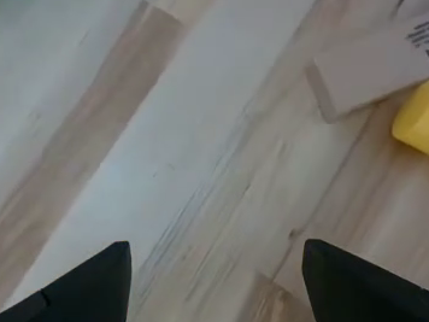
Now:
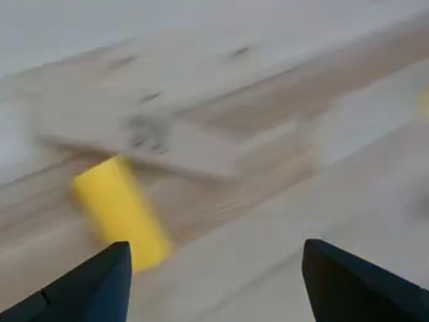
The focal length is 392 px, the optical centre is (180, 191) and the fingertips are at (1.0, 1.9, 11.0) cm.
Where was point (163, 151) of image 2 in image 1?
out of view
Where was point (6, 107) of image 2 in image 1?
[285, 106]
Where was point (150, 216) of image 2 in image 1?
out of view
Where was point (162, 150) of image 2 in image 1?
out of view
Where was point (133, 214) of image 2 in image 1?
out of view
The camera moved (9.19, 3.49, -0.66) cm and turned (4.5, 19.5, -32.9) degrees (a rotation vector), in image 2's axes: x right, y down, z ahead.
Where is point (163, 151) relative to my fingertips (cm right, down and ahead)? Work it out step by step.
Same point in image 1: out of view, so can't triangulate
Depth ≈ 23.2 cm
Right of the camera = (x - centre x) · depth / focal length = (163 - 180) · 23.2 / 392 = -1.0 cm
Down from the camera = (y - centre y) · depth / focal length = (151 - 191) · 23.2 / 392 = -2.4 cm
From the fingertips = (right, down, depth) - fingertips = (-1.0, -2.4, 23.2) - (1.0, 1.9, 11.0) = (-2.0, -4.3, 12.2) cm
Between the fingers? no
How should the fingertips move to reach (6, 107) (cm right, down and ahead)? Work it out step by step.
Same point in image 1: (285, 106)
Lens distortion: small
With the camera's turn undone = (285, 106) rotated by (-4.5, -19.5, 32.9) degrees = (175, 170)
Disparity in x = 175 - 6 = 169 px
Pixels from centre = 175 - 180 = -5 px
Depth = (focal length · move right - pixels from centre · move ahead) / disparity = (392 · 9.19 - (-5) · (-0.66)) / 169 = (3602.48 - 3.3) / 169 = 3599.18 / 169 = 21.3 cm
Right of the camera = (x - centre x) · depth / focal length = (6 - 180) · 21.3 / 392 = -9.5 cm
Down from the camera = (y - centre y) · depth / focal length = (107 - 191) · 21.3 / 392 = -4.6 cm
From the fingertips = (right, down, depth) - fingertips = (-9.5, -4.6, 21.3) - (1.0, 1.9, 11.0) = (-10.5, -6.5, 10.3) cm
Between the fingers? no
